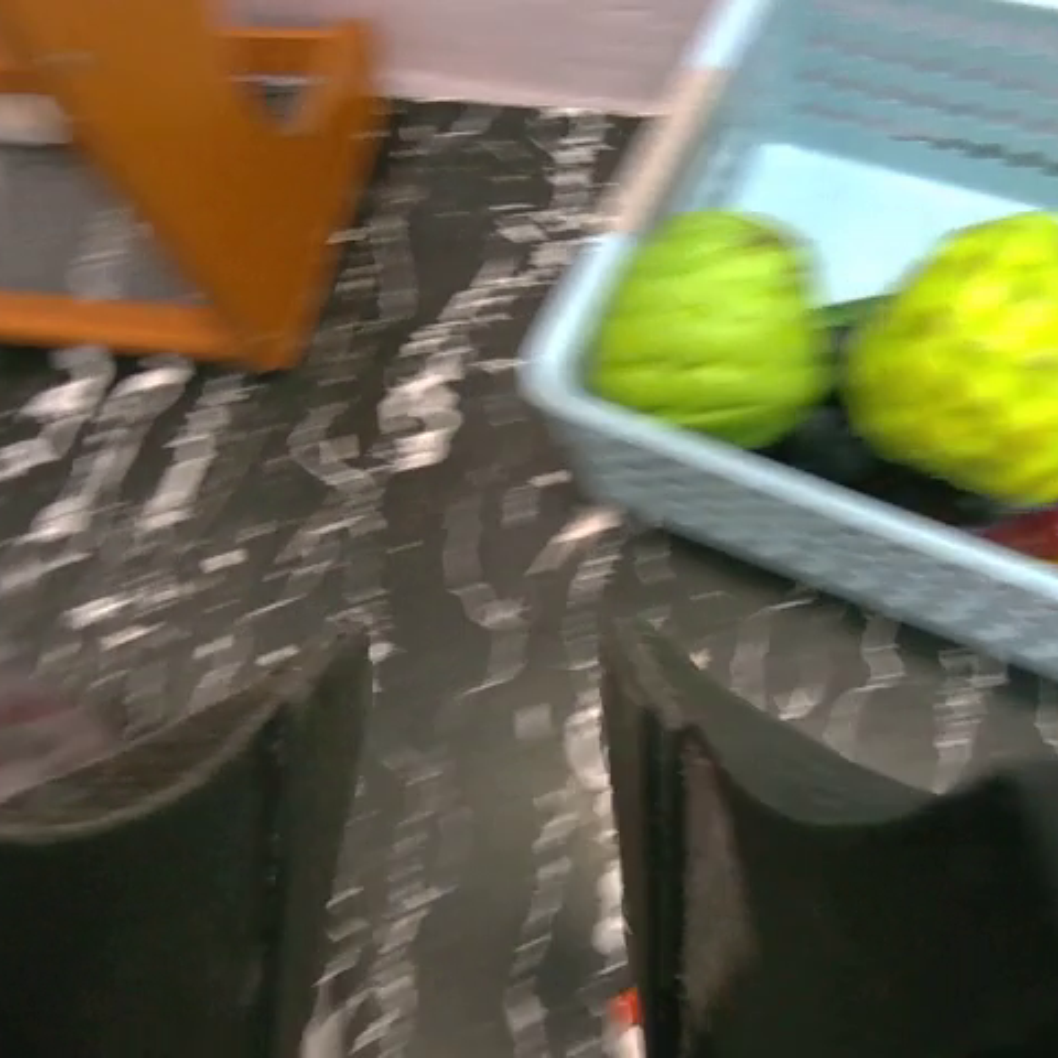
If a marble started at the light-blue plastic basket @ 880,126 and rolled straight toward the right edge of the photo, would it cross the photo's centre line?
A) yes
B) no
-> B) no
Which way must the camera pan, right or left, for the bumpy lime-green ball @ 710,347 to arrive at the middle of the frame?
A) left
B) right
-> B) right
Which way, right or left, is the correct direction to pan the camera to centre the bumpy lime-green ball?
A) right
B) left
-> A) right
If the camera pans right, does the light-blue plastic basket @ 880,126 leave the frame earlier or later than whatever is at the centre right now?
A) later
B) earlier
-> A) later
